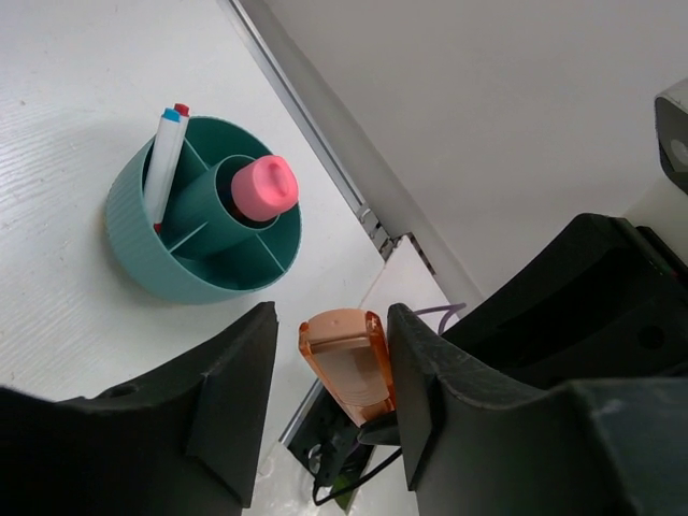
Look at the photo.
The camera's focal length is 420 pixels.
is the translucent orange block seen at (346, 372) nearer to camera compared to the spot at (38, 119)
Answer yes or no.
yes

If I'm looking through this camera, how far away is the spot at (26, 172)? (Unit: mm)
In camera coordinates, the spot at (26, 172) has a depth of 321 millimetres.

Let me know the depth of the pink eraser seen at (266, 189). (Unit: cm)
The pink eraser seen at (266, 189) sits 29.5 centimetres from the camera.

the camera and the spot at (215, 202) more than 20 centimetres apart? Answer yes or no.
yes

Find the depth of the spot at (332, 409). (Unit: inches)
In this image, the depth of the spot at (332, 409) is roughly 19.2 inches.

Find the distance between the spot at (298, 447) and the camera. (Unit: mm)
In this image, the depth of the spot at (298, 447) is roughly 446 millimetres.

